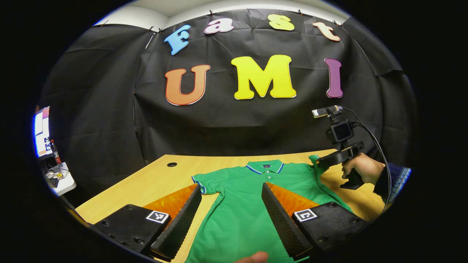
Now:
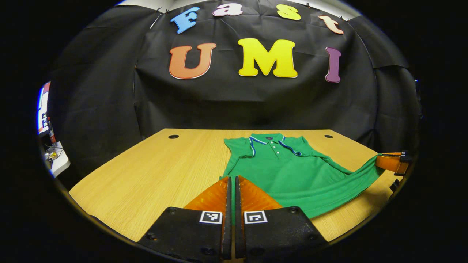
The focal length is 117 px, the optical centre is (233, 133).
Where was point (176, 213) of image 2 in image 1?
on the gripper
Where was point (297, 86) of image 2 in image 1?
[297, 106]
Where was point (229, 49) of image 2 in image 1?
[223, 71]
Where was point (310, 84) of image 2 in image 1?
[310, 103]
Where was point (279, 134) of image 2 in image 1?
[277, 161]
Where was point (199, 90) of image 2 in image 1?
[196, 116]
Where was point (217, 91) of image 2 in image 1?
[213, 117]
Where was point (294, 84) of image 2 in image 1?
[294, 105]
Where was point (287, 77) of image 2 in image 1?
[285, 98]
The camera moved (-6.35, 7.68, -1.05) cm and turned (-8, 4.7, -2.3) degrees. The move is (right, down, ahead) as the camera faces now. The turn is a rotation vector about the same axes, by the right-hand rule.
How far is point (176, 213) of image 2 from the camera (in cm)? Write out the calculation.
In image 1: it moves with the camera, so can't triangulate
Depth by eye ≈ 5.8 cm
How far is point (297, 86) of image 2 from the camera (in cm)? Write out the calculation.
In image 1: (297, 106)
Lens distortion: too large to triangulate
Depth by eye ≈ 56.0 cm
